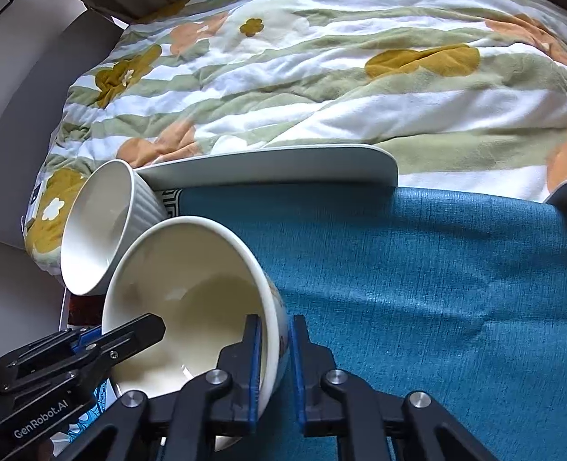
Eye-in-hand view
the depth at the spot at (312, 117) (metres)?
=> 0.358 m
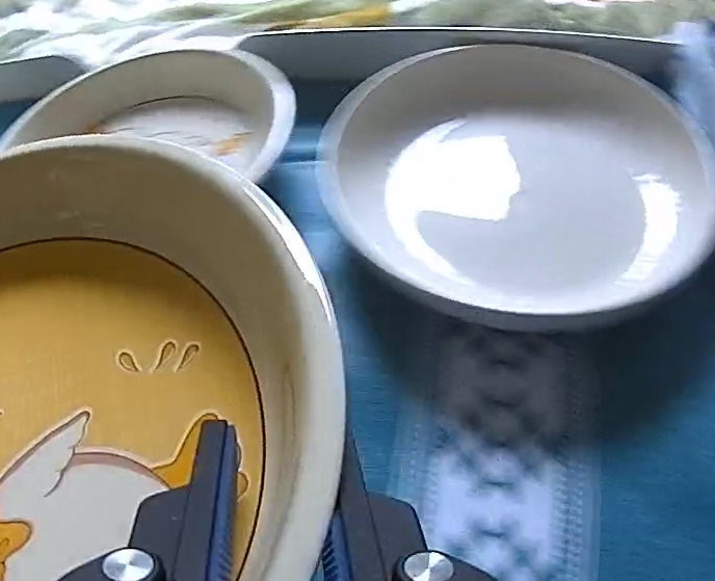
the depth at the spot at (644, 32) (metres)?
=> 0.596 m
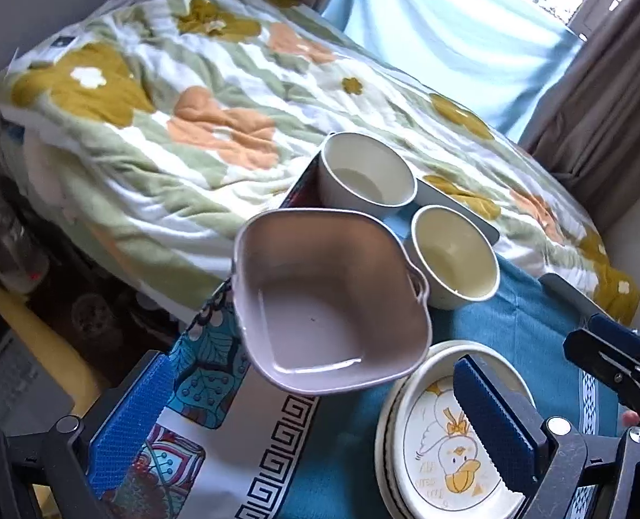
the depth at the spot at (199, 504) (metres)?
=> 0.169 m
